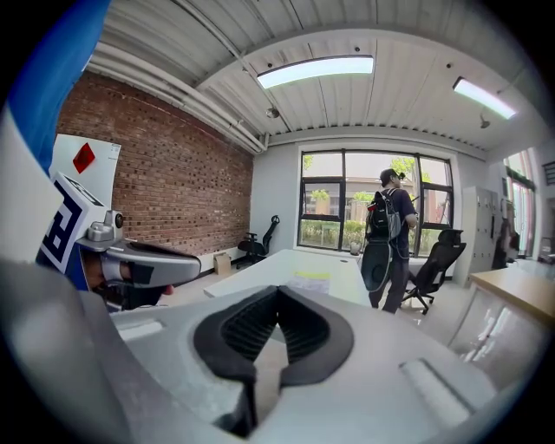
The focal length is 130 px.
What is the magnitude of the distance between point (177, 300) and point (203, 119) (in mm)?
2710

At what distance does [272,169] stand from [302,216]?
4.213 ft

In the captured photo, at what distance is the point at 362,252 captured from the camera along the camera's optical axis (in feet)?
7.770

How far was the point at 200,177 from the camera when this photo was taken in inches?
72.86

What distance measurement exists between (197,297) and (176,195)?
4.688 feet

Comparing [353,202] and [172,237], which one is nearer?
[172,237]

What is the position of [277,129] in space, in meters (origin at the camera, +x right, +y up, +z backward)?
(-0.036, 2.027, -2.518)

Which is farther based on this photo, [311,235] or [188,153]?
[311,235]

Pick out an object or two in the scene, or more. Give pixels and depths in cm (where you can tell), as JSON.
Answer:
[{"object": "backpack", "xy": [383, 228]}, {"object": "book", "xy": [311, 280], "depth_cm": 57.1}]

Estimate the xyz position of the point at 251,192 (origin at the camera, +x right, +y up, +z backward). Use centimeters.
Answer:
(-67.1, 72.6, -308.6)

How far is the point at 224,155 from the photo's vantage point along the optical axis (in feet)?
7.288

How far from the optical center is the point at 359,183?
2.465 m

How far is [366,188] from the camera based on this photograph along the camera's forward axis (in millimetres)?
2415

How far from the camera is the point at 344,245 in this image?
260.7 centimetres

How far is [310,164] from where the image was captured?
2868 millimetres

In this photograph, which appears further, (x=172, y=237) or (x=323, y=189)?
(x=323, y=189)

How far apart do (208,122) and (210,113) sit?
28.8 centimetres

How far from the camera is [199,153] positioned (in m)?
1.745
